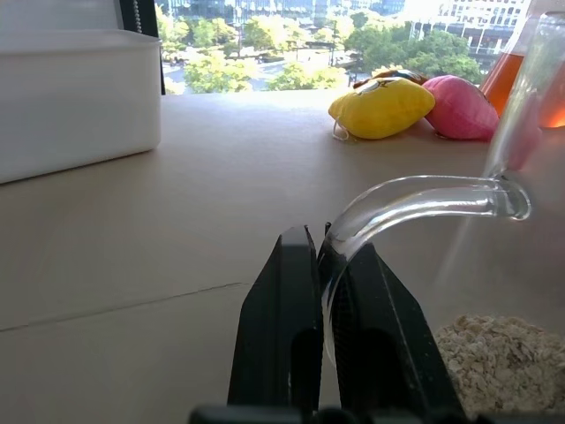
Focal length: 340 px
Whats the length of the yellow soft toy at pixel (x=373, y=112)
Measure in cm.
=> 8.4 centimeters.
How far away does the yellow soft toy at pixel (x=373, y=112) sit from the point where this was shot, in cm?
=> 33.5 centimeters.
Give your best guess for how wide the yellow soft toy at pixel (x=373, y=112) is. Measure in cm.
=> 5.8 centimeters.
